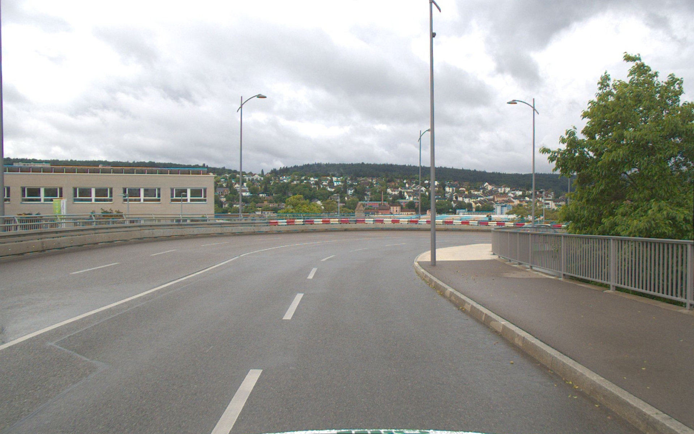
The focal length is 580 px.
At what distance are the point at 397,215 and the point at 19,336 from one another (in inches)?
1753

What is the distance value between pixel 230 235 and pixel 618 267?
2750 centimetres

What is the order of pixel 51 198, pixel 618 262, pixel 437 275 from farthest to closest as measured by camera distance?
pixel 51 198
pixel 437 275
pixel 618 262

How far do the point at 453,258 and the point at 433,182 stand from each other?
419 centimetres

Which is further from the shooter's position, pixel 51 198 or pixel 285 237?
pixel 51 198

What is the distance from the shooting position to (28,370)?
228 inches

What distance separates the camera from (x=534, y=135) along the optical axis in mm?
36167

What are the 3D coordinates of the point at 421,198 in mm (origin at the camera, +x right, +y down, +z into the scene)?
(6228, -1347, 53034)

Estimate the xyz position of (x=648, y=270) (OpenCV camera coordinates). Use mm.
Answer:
(5085, 932, 10035)

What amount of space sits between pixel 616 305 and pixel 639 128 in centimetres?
485

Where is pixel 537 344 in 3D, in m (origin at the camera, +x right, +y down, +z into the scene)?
(2.11, 1.43, 6.68)

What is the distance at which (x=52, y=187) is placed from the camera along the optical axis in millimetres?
62372

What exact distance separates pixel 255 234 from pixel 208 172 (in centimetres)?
3249

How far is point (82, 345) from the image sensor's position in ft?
22.1

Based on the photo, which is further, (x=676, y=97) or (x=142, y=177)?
(x=142, y=177)

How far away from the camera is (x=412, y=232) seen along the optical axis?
158ft

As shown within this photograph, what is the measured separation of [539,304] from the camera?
9587mm

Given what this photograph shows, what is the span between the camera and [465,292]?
37.4 ft

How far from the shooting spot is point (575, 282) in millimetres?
13086

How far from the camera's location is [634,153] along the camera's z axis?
40.8ft

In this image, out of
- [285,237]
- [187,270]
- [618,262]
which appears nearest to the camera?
[618,262]

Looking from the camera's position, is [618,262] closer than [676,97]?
Yes

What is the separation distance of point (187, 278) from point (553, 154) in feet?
30.5
